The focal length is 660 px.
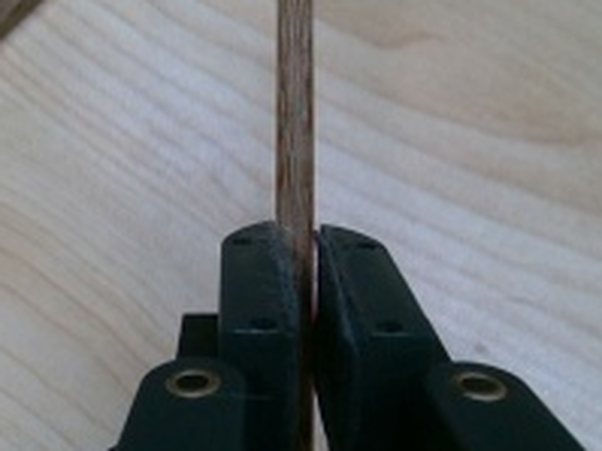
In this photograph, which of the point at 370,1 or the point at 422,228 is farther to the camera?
the point at 370,1

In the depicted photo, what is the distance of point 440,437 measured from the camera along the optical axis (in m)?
0.068

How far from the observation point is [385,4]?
0.192m

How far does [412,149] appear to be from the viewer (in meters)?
0.173

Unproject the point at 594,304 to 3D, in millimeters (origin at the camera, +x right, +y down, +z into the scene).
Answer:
(69, 19, 161)

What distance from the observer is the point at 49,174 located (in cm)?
15.8

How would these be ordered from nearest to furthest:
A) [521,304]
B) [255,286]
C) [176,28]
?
[255,286], [521,304], [176,28]

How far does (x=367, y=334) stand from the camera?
3.04 inches

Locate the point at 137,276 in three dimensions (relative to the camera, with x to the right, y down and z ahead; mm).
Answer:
(-38, 12, 150)

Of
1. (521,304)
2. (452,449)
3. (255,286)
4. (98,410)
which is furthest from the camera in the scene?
(521,304)

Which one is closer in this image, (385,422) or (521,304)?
(385,422)

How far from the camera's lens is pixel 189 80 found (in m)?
0.174

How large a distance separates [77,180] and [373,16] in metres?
0.094

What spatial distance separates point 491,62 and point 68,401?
14.1 cm

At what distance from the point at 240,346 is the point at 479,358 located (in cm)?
8.9

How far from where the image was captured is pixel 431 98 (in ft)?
0.592

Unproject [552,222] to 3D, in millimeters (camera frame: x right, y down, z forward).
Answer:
(62, 0, 169)

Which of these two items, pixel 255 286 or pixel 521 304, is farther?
pixel 521 304

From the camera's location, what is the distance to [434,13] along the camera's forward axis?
0.193 m

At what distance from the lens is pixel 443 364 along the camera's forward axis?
7.7 centimetres

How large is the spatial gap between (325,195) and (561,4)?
95mm

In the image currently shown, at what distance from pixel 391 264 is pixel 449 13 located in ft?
0.399
